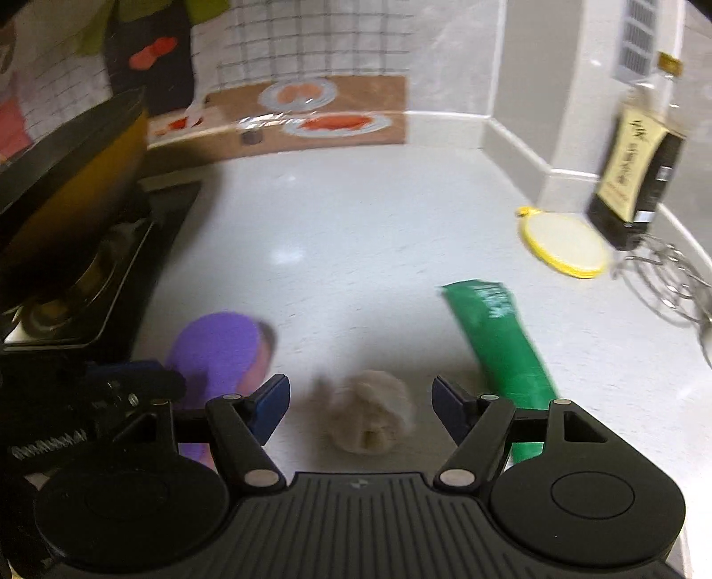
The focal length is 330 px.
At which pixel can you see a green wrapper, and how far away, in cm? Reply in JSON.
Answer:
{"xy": [503, 343], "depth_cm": 21.2}

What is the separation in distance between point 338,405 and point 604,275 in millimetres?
328

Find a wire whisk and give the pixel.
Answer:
(668, 280)

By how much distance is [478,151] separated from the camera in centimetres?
50.1

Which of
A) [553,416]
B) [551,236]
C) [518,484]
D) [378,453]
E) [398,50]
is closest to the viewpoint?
[518,484]

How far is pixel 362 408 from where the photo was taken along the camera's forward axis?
181 mm

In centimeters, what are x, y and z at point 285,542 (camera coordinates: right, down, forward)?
(-1.2, 3.7, 4.0)

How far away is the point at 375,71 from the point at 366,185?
0.661ft

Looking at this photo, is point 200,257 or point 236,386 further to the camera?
point 200,257

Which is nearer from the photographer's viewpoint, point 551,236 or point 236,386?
point 236,386

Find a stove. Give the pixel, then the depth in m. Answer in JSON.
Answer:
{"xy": [89, 285], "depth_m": 0.280}

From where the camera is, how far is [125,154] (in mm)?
216

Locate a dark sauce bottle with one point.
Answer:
(636, 174)

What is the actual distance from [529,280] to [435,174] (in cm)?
21.6

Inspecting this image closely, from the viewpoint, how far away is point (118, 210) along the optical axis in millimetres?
241

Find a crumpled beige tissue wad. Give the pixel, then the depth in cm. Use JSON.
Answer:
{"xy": [371, 414], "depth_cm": 18.0}

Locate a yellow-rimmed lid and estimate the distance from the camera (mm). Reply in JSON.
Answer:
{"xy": [563, 247], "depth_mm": 310}

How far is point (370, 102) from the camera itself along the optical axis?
0.455 meters

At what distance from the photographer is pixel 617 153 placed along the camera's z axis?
288mm

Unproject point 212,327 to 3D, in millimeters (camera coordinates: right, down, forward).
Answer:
(-110, 19, 229)

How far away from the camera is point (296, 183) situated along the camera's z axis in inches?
16.44

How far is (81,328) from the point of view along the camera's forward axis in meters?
0.250

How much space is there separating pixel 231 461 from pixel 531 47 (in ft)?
1.726
